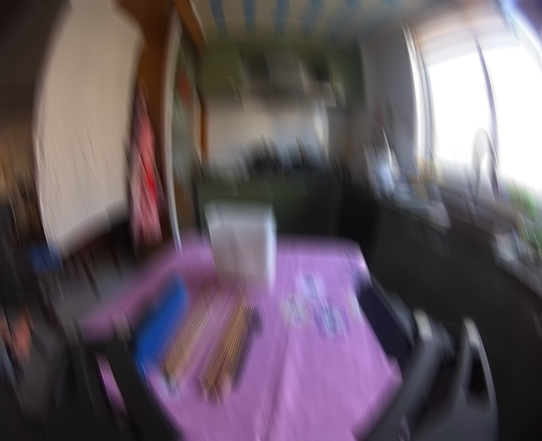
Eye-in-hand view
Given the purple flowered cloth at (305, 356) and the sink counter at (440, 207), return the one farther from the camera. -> The sink counter
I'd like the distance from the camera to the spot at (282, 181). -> 191.9 centimeters
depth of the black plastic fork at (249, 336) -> 32.0 centimeters
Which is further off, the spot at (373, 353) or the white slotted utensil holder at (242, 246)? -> The white slotted utensil holder at (242, 246)
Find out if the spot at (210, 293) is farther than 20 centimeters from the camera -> Yes
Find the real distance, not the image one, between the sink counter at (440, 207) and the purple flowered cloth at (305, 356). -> 121.5 centimeters
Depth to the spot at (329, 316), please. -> 36.5 centimeters
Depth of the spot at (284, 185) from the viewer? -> 193.4 centimeters
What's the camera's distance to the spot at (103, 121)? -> 82.2 centimeters
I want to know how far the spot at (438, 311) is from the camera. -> 58.2 centimeters
